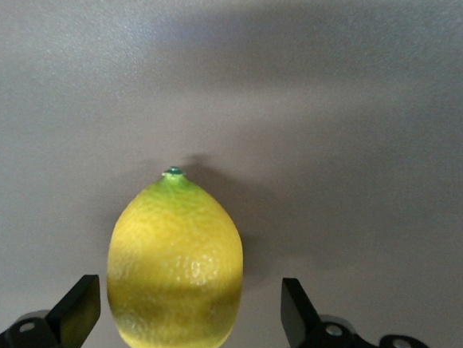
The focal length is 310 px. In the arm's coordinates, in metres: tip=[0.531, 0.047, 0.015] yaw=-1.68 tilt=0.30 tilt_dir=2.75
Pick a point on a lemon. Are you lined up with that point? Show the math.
Lemon: at (175, 269)
Going straight down, the gripper lands at: (195, 270)
Gap right in the picture ~ 0.001 m
Gap up in the picture ~ 0.044 m
Picture right, in the arm's axes = (cos(yaw), sin(yaw)) = (cos(-1.68), sin(-1.68)) = (-0.109, -0.994)
Picture up, in the arm's axes = (-sin(yaw), cos(yaw)) = (0.994, -0.109)
Move = gap right * picture right + gap up * picture up = 0.001 * (-0.109, -0.994) + 0.044 * (0.994, -0.109) = (0.044, -0.006) m
Target = tip + move = (0.531, 0.047) + (0.044, -0.006) = (0.575, 0.041) m
Distance to move = sqrt(0.044**2 + (-0.006)**2) = 0.044 m
Lined up (within 0.02 m)? 0.044 >= 0.02, so no
